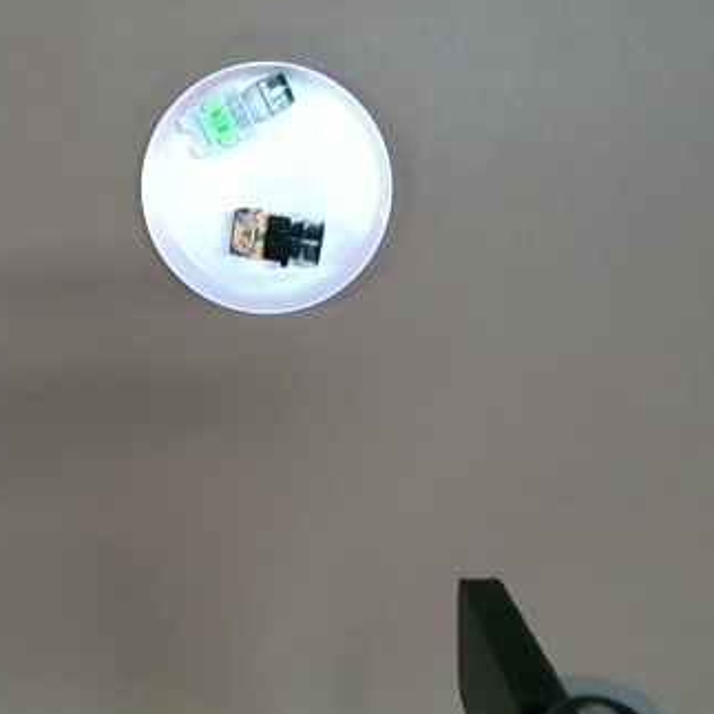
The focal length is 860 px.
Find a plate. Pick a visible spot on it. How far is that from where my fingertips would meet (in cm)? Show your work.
Where the fingertips would meet: pixel (205, 598), depth: about 16.4 cm
Plate: pixel (312, 162), depth: about 64.1 cm
Forward = object depth - fingertip depth = 64.1 - 16.4 = 47.7 cm
Right of the fingertips: about 4.9 cm
Down from the fingertips: about -15.3 cm
Straight-line distance = sqrt(forward^2 + right^2 + down^2) = sqrt(47.7^2 + 4.9^2 + (-15.3)^2) = 50.3 cm
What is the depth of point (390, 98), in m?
0.633
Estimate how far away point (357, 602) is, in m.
0.700
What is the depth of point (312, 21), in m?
0.626
